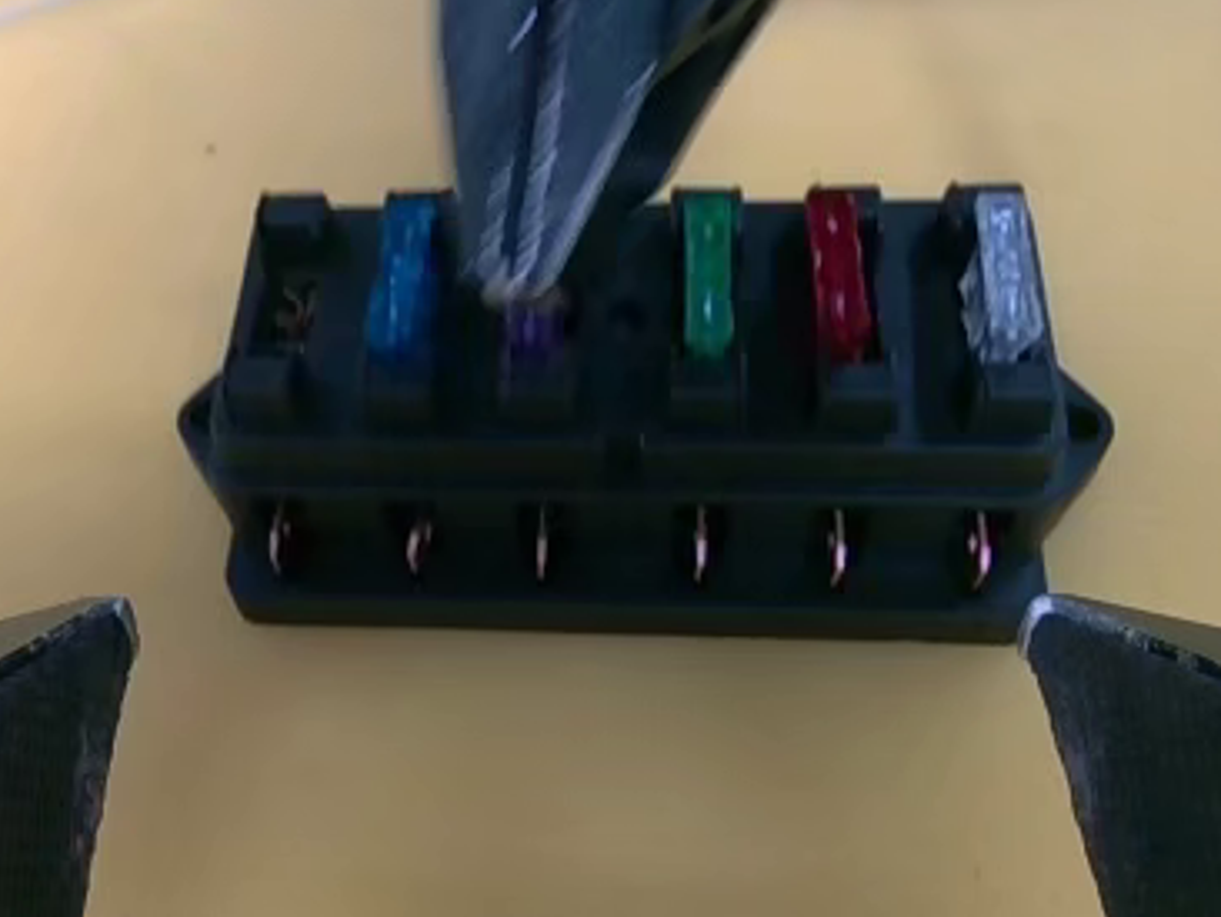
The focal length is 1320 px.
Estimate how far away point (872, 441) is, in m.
0.131
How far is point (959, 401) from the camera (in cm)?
13.1
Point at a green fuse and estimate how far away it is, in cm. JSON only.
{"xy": [705, 208], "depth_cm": 13.7}
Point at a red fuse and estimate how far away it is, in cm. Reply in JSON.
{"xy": [845, 325], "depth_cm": 13.1}
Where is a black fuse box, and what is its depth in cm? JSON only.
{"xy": [645, 465], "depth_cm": 13.5}
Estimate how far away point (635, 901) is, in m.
0.134
